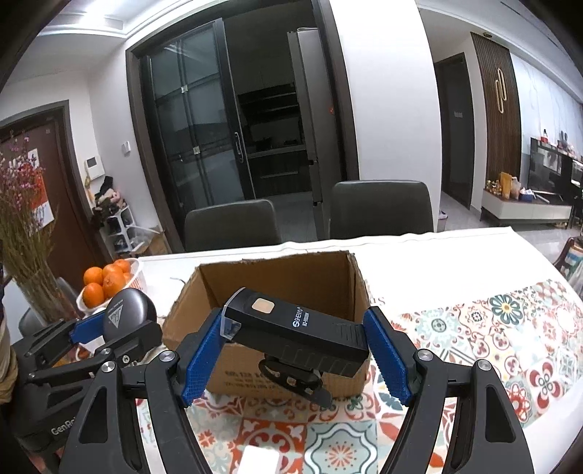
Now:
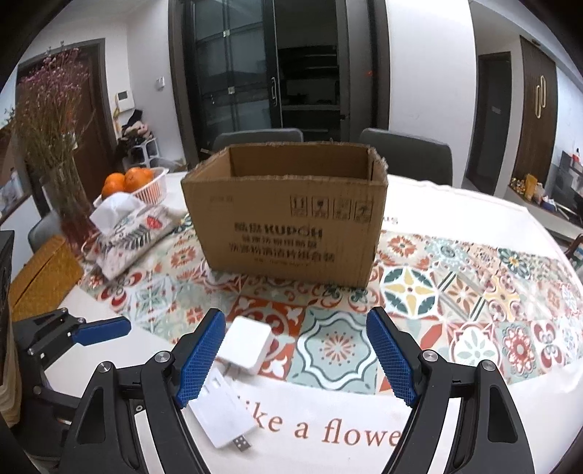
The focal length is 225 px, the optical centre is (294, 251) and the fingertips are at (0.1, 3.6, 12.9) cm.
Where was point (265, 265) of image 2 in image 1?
[260, 393]
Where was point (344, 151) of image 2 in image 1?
[324, 261]
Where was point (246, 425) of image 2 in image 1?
out of view
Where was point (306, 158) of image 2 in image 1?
[285, 271]
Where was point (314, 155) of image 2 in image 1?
[293, 268]
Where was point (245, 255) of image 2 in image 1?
[240, 387]
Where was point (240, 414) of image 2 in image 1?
out of view
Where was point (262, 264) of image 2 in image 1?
[258, 392]
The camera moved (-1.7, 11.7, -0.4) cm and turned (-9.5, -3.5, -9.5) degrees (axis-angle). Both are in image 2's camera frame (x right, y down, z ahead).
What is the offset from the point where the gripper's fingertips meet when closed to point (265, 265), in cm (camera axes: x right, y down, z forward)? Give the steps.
In image 1: (260, 393)
Lens distortion: too large to triangulate
Depth ≈ 29.1 cm
Right of the camera = (x - centre x) · depth / focal length = (265 - 294) · 29.1 / 225 = -3.8 cm
Down from the camera = (y - centre y) · depth / focal length = (265 - 251) · 29.1 / 225 = 1.8 cm
Offset = (right, down, depth) - fingertips = (-3.8, 1.8, 29.1) - (0.1, 3.6, 12.9) = (-3.9, -1.8, 16.2) cm
Would the fingertips close on that exact spot? no
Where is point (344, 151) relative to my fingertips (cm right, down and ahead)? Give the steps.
In image 1: (324, 261)
Lens distortion: too large to triangulate
Depth ≈ 30.6 cm
Right of the camera ≈ 7.4 cm
Down from the camera ≈ -14.8 cm
Offset = (right, down, depth) - fingertips = (7.4, -14.8, 30.6) - (0.1, 3.6, 12.9) = (7.3, -18.4, 17.7) cm
Would the fingertips close on that exact spot? no
